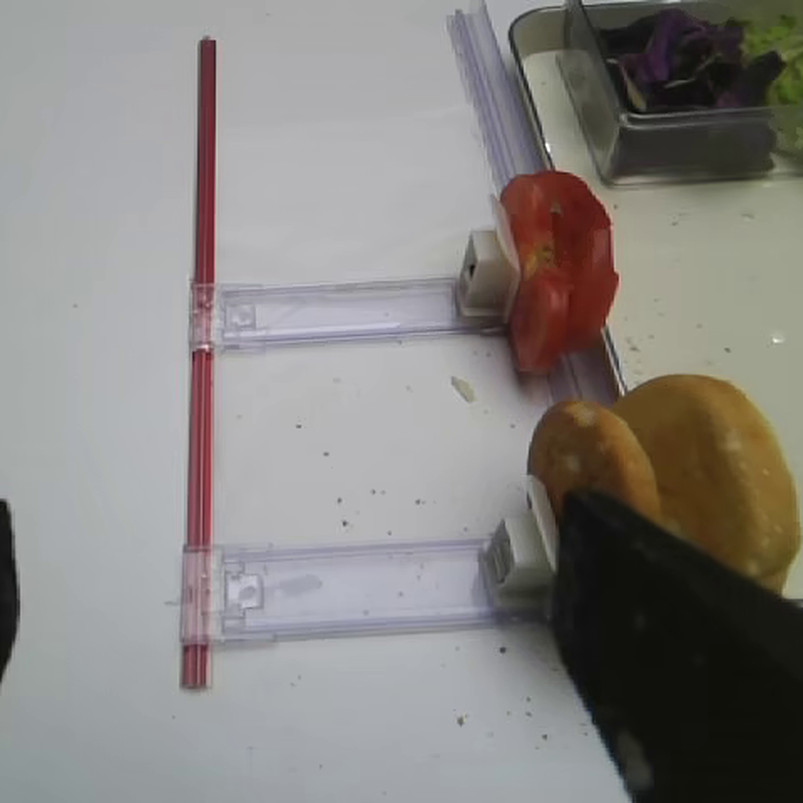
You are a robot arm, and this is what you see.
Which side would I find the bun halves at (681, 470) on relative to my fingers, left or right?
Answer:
right
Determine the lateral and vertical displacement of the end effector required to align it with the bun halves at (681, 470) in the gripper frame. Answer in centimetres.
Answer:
12.6 cm to the right / 5.6 cm down
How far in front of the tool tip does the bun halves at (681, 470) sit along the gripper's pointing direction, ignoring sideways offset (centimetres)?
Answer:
roughly 12.6 cm
